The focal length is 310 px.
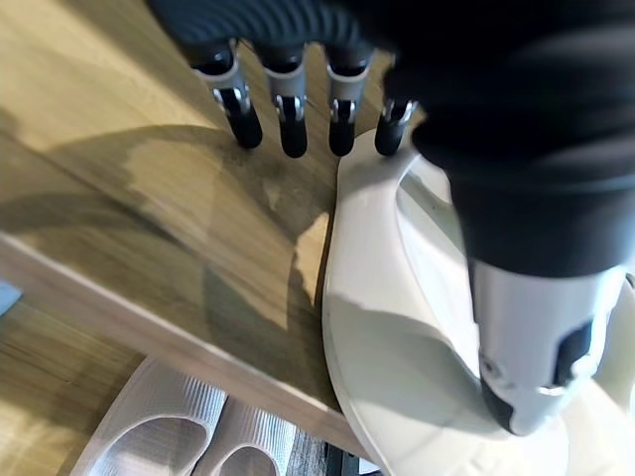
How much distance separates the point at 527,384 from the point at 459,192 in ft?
0.171

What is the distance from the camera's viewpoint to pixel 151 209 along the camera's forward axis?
0.105 m

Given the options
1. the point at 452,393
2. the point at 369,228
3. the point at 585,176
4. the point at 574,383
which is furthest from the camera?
the point at 369,228

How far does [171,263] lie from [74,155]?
4.4 cm

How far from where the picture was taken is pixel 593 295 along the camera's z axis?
5.9 cm

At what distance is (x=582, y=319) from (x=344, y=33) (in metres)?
0.074

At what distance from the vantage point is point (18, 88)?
0.092 meters

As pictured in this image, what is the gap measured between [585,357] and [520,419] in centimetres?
2.9

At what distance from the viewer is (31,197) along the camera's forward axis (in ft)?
0.283

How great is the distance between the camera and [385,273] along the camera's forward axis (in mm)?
120

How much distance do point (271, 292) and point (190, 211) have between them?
0.042 m

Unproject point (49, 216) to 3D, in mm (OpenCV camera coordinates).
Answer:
(-77, -11, 87)

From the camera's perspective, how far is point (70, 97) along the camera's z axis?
10.1 centimetres

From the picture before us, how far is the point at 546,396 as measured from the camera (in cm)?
7.8

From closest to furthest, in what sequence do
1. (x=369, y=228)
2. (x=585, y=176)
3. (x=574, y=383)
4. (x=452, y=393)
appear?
1. (x=585, y=176)
2. (x=574, y=383)
3. (x=452, y=393)
4. (x=369, y=228)

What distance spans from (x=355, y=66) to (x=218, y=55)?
47 mm

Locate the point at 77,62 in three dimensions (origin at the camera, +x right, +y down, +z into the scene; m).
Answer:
(-0.084, -0.066, 0.106)

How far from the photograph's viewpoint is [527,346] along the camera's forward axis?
0.227 feet

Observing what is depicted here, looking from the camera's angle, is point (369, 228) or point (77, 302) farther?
point (369, 228)

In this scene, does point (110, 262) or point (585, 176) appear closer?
point (585, 176)

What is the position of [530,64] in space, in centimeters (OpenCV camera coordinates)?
(2.9, -2.6, 4.3)

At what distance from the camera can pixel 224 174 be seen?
0.128 m
